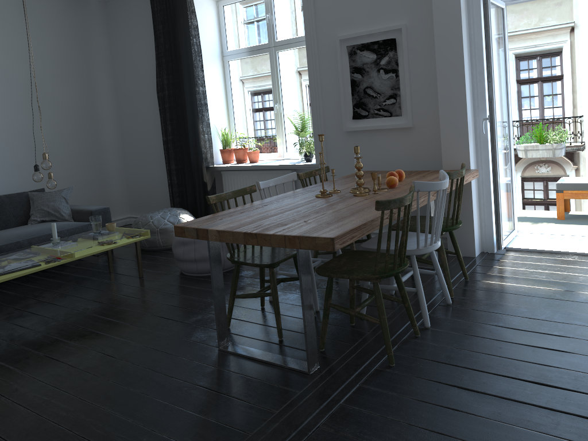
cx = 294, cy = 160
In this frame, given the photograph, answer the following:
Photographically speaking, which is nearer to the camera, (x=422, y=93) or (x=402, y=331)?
(x=402, y=331)

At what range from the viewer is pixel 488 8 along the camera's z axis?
3876 mm

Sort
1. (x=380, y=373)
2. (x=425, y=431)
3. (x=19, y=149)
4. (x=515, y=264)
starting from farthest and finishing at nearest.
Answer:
1. (x=19, y=149)
2. (x=515, y=264)
3. (x=380, y=373)
4. (x=425, y=431)

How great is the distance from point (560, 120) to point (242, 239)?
1011cm

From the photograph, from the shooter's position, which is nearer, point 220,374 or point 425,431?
point 425,431

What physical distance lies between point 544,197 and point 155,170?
30.0 ft

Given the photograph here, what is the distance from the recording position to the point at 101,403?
2349mm

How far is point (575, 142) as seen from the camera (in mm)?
11071

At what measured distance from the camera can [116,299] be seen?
12.5ft

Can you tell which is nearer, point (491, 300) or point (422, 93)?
point (491, 300)

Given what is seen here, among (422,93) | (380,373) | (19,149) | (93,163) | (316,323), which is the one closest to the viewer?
(380,373)

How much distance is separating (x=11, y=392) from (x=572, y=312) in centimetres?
303

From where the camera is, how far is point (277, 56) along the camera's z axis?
5775mm

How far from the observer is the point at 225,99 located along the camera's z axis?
6286 millimetres

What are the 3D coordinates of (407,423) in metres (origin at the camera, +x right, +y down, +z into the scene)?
(0.45, 1.04, 2.00)

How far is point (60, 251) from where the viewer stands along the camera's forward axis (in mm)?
10236

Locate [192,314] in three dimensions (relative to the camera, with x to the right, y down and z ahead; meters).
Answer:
(-0.68, 1.03, 3.37)

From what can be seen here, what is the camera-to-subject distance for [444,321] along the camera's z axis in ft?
9.54

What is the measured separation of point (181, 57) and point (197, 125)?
0.81m

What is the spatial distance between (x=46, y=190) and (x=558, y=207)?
5.65 meters

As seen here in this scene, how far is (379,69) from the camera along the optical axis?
455 cm

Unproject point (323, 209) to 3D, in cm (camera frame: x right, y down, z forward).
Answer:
(17, 28, 285)

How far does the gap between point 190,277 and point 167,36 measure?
2.99 m
